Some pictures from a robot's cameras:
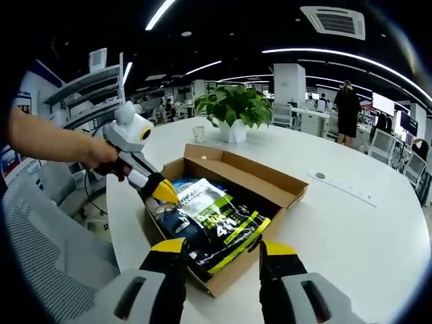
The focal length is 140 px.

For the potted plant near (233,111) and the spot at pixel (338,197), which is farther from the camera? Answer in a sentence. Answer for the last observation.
Out of the potted plant near (233,111) and the spot at pixel (338,197), the one further from the camera is the potted plant near (233,111).

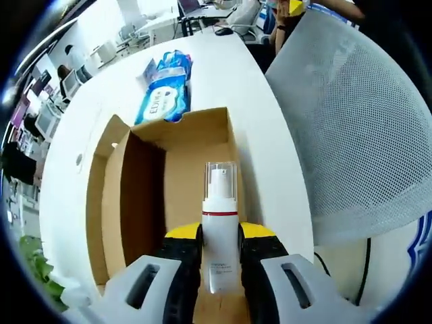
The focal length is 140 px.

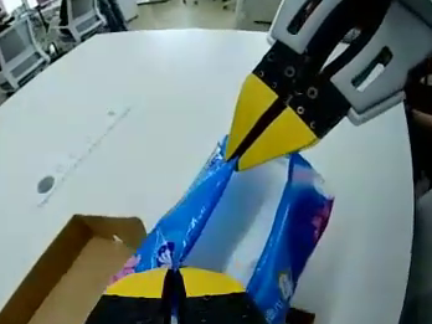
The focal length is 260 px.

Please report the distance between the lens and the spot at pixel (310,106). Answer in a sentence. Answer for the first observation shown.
The camera depth at the spot at pixel (310,106) is 3.94m.

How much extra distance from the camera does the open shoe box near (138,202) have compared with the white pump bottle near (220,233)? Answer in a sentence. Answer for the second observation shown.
Relative to the white pump bottle near (220,233), the open shoe box near (138,202) is further back by 0.08m.

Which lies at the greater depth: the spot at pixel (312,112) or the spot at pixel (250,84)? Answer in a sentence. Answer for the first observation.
Between the spot at pixel (312,112) and the spot at pixel (250,84), the more distant from the lens is the spot at pixel (250,84).

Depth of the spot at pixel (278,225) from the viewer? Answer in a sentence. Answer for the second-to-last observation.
The spot at pixel (278,225) sits 0.21m from the camera.

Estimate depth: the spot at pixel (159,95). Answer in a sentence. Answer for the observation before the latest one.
The spot at pixel (159,95) appears at a camera distance of 0.29m.

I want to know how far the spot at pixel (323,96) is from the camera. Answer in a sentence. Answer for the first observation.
The spot at pixel (323,96) appears at a camera distance of 4.35m.

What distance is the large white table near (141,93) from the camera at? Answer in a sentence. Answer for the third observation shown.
The camera sees the large white table near (141,93) at a depth of 0.58m.

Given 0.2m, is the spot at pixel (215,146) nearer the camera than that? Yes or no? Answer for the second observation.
no

